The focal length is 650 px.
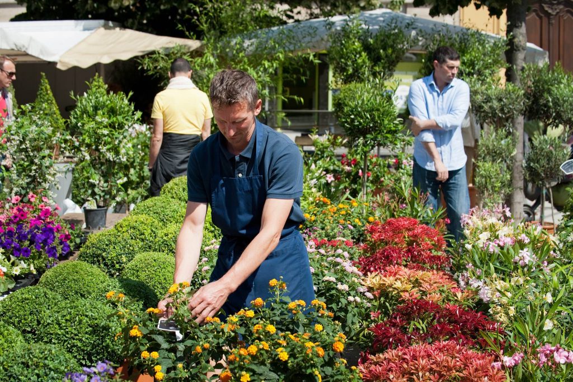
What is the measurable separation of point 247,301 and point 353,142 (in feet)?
14.2

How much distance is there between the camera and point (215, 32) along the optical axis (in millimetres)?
9875

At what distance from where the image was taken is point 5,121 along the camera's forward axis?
5.66m

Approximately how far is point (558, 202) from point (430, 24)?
3.04 m

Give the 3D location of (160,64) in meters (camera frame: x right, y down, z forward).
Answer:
(-1.86, -1.87, 9.60)

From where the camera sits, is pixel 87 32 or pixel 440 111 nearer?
pixel 440 111

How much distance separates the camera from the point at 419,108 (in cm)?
529

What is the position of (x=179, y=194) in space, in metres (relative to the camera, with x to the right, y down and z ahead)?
(-0.86, 0.03, 5.23)

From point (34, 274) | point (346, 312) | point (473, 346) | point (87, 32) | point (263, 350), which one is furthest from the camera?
point (87, 32)

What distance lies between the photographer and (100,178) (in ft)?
23.1

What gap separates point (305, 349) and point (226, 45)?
7.31 m

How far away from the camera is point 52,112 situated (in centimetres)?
949

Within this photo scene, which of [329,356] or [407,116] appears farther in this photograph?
[407,116]

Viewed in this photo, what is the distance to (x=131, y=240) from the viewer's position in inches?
177

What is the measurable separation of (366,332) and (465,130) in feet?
15.2

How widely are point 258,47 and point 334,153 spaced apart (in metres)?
2.39

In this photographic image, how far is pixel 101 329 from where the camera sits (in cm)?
313

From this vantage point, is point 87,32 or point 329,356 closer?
point 329,356

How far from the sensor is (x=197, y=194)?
2.75 m

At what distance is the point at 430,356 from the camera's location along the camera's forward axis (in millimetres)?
2637

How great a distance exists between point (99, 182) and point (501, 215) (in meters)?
4.20

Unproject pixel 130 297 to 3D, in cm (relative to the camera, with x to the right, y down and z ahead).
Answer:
(-81, 56, 340)

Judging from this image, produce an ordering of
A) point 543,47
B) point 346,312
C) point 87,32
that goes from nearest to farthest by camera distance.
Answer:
point 346,312 → point 87,32 → point 543,47
